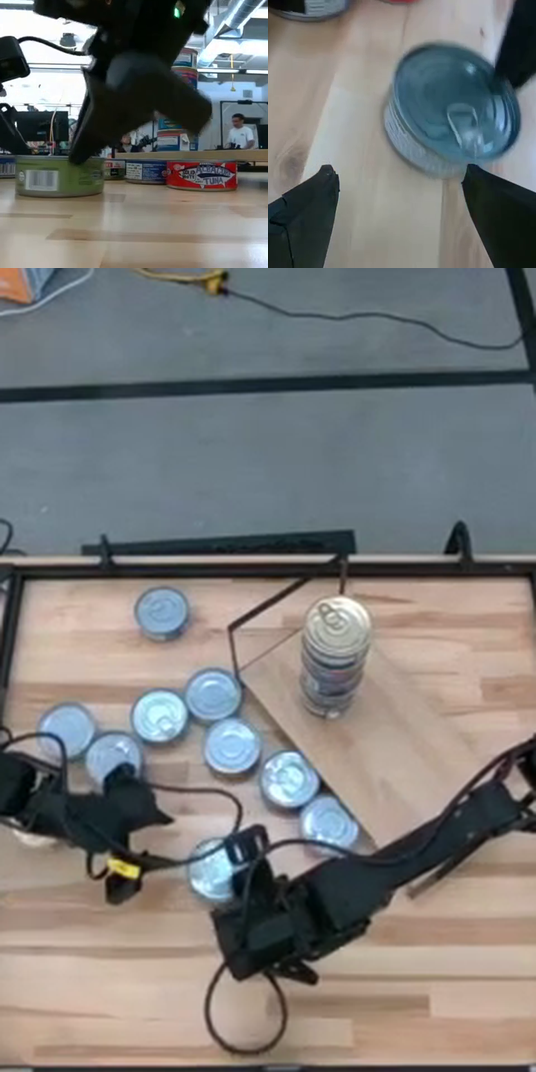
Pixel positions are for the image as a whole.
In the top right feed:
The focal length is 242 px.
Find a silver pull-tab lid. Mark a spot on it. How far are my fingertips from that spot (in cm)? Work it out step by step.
Where the fingertips would meet: pixel (400, 178), depth ≈ 11.0 cm
Silver pull-tab lid: pixel (450, 108), depth ≈ 14.4 cm
Ahead = object depth - fingertip depth = 14.4 - 11.0 = 3.4 cm
Right of the fingertips ≈ 3.3 cm
Down from the fingertips ≈ -3.6 cm
Distance = √(ahead² + right² + down²) = √(3.4² + 3.3² + (-3.6)²) = 6.0 cm
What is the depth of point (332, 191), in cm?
9.3
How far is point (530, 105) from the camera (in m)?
0.21
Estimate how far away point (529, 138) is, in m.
0.19
